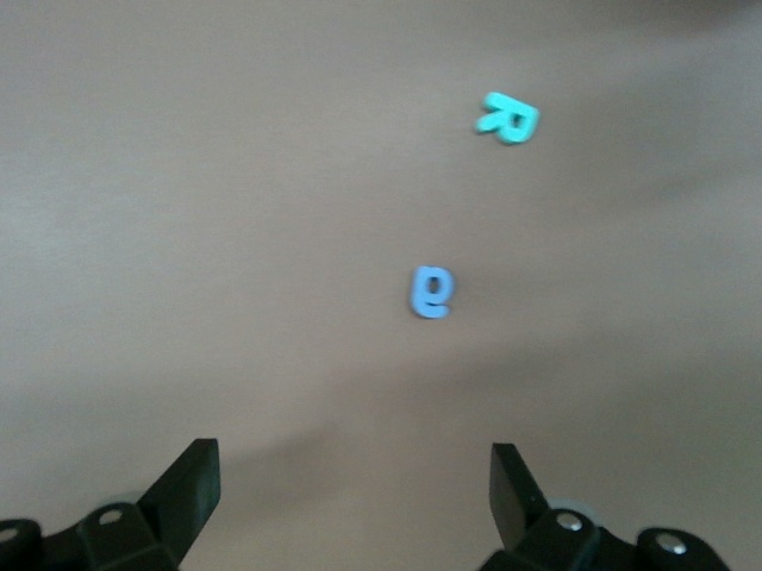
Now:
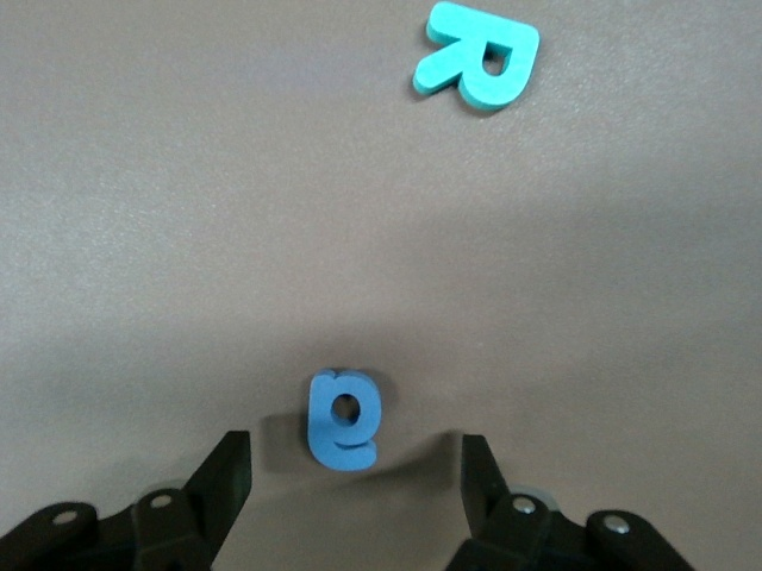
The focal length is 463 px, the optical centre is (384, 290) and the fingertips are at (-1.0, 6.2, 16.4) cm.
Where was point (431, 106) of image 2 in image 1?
[482, 139]
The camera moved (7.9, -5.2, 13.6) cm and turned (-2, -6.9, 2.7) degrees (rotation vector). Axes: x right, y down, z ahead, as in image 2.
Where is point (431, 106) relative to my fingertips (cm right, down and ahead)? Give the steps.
Match in image 1: (482, 139)
Lens distortion: small
Without the rotation = (482, 139) rotated by (2, 6.9, -2.7) degrees = (536, 110)
Shift in x = 536 - 431 = 105 px
Pixels from centre = 536 - 384 = 152 px
Depth = (focal length × move right - pixels from centre × move ahead) / shift = (463 × 7.9 - 152 × 13.6) / 105 = (3657.7 - 2067.2) / 105 = 1590.5 / 105 = 15.1 cm
Right of the camera = (x - centre x) × depth / focal length = (431 - 384) × 15.1 / 463 = 1.5 cm
Down from the camera = (y - centre y) × depth / focal length = (106 - 290) × 15.1 / 463 = -6.0 cm
Offset = (right, down, depth) - fingertips = (1.5, -6.0, 15.1) - (-1.0, 6.2, 16.4) = (2.5, -12.2, -1.3) cm
Between the fingers? no
